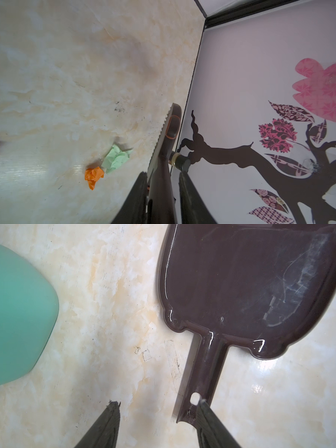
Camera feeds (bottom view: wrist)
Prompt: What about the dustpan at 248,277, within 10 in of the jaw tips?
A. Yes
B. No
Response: A. Yes

